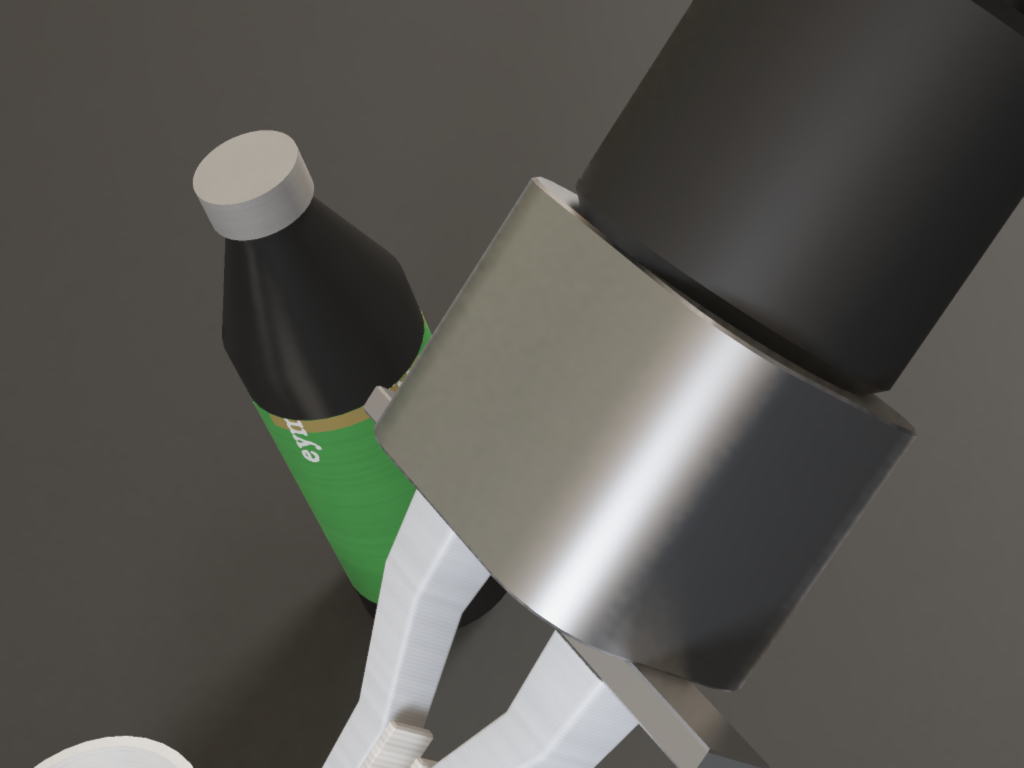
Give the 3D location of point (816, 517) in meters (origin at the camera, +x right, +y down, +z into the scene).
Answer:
(0.050, 0.022, 0.313)

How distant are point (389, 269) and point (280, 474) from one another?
0.165m

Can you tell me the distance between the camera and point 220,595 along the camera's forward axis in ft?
2.162

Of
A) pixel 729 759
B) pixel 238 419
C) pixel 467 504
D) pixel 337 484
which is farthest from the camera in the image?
pixel 238 419

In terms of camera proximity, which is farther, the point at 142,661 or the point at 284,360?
the point at 142,661

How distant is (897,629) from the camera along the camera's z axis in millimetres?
574

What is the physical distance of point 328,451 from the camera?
21.99 inches

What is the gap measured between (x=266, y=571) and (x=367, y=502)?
0.329 ft

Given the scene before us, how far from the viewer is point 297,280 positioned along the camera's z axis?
526mm

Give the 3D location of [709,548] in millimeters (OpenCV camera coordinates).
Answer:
(31, 26, 304)

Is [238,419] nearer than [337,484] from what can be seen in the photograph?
No

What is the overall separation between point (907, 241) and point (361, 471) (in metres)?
0.290

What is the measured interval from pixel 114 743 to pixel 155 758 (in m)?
0.013

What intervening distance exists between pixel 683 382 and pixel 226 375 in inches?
18.25

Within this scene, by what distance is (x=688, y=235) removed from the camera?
0.299 m

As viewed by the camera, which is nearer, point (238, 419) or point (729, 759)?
point (729, 759)

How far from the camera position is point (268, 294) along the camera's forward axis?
20.77 inches

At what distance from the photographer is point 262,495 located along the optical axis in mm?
687

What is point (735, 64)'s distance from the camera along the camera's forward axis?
0.983 ft

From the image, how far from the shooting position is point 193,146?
848mm

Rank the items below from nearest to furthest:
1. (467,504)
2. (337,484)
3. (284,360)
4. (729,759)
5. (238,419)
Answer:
(729,759) < (467,504) < (284,360) < (337,484) < (238,419)

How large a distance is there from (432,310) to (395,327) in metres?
0.187

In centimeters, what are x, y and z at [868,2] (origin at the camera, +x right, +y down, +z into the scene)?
(5.4, -5.8, 29.0)
